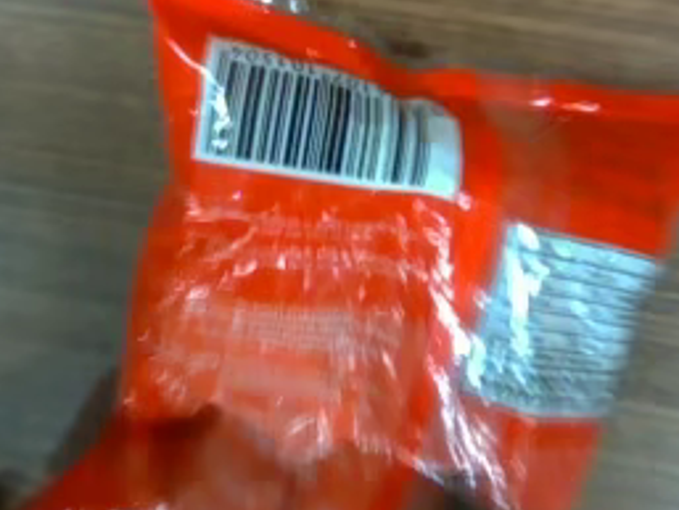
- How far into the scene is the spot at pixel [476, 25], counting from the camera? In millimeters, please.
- 172 millimeters.
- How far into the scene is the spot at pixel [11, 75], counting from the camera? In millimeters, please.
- 176 millimeters.
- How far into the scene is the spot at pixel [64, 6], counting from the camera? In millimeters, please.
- 172 millimeters.
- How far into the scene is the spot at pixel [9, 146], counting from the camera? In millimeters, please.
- 181 millimeters.
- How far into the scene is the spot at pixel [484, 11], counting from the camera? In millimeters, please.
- 171 millimeters.
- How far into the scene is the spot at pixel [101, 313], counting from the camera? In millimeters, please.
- 192 millimeters.
